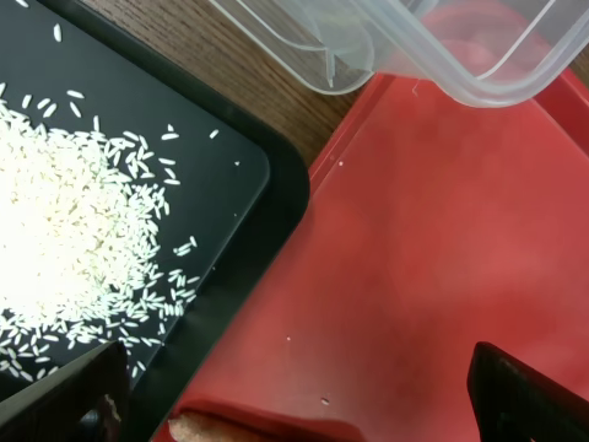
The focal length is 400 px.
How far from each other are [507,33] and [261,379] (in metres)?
0.223

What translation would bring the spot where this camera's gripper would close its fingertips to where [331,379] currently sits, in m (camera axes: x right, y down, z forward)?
(0.022, 0.063, 0.146)

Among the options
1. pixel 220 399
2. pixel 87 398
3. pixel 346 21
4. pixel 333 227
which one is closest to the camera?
pixel 87 398

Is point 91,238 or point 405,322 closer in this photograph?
point 91,238

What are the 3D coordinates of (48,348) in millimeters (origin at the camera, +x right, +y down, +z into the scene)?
(-123, 64, 200)

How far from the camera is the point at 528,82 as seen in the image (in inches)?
3.60

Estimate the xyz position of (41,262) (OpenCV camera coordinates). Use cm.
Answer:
(-11.7, 1.9, 18.5)

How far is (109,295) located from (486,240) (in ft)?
0.681

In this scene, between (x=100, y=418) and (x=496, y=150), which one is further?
(x=496, y=150)

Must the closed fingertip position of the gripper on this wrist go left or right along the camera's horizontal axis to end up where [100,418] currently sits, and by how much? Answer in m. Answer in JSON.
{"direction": "left", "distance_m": 0.042}

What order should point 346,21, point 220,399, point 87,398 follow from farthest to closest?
point 220,399 → point 346,21 → point 87,398

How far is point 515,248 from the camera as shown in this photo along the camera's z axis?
0.236 m

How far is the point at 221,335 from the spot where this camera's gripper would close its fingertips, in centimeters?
11.2

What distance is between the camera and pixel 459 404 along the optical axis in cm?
27.1

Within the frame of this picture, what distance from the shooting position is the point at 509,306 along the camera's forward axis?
0.822ft

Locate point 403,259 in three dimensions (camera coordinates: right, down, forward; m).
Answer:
(0.061, 0.022, 0.223)

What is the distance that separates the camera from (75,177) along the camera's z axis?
6.92 inches

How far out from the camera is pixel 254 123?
0.601 feet

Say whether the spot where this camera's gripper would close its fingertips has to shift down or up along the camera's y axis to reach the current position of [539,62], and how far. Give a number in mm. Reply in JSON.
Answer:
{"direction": "up", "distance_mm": 72}

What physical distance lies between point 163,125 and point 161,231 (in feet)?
0.163

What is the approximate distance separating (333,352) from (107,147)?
0.163 meters

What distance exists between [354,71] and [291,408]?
0.638ft

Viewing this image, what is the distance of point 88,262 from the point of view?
18.8 centimetres

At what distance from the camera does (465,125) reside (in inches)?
8.06

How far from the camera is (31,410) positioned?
0.209 feet

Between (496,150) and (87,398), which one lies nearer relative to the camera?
(87,398)

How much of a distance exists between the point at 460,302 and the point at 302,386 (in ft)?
0.357
